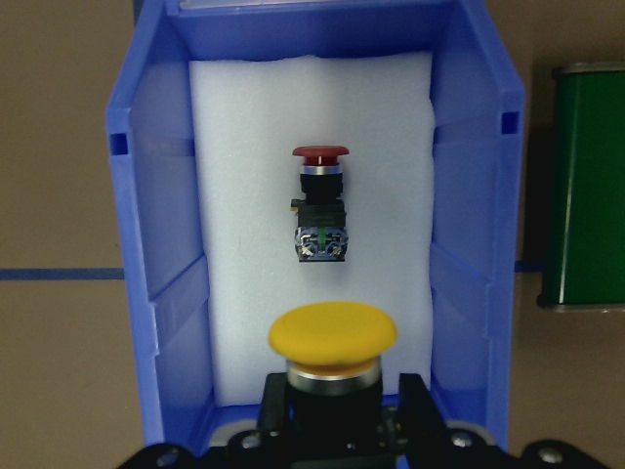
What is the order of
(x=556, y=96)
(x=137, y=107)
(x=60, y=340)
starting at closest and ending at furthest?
(x=137, y=107) → (x=556, y=96) → (x=60, y=340)

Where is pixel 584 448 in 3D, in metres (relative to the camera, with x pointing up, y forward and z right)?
(-0.193, 0.408, 0.244)

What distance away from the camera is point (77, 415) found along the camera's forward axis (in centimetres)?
39.6

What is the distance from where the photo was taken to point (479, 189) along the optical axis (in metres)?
0.250

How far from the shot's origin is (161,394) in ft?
0.830

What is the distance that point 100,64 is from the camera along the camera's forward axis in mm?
344

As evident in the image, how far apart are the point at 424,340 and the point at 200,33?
26.4 centimetres

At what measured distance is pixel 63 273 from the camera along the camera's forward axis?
0.373 meters

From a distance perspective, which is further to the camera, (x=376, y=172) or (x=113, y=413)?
(x=113, y=413)

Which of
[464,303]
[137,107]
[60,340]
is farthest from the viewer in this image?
[60,340]

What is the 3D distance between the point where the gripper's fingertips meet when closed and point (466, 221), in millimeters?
147

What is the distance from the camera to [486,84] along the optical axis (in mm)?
234

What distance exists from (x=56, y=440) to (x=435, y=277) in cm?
35.8

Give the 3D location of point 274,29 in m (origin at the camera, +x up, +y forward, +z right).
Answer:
(0.129, 0.282, -0.025)

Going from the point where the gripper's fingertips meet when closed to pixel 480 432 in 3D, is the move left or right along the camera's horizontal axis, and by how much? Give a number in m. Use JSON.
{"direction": "right", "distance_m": 0.029}

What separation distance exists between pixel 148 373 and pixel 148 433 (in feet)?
0.120

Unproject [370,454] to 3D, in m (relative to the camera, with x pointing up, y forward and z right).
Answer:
(-0.052, 0.107, 0.013)

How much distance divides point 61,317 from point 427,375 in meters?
0.303

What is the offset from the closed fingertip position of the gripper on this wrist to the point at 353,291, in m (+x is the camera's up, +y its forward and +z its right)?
(0.016, 0.178, 0.016)

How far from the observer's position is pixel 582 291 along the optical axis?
309mm

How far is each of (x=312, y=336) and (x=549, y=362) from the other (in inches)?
12.98

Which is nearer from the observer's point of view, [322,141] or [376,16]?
[376,16]

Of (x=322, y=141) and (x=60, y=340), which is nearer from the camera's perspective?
(x=322, y=141)

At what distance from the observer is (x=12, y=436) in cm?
39.9

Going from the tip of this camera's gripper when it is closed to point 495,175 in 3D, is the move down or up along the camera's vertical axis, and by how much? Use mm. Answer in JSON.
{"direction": "up", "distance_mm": 88}

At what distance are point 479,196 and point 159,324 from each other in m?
0.189

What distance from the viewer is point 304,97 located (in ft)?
1.029
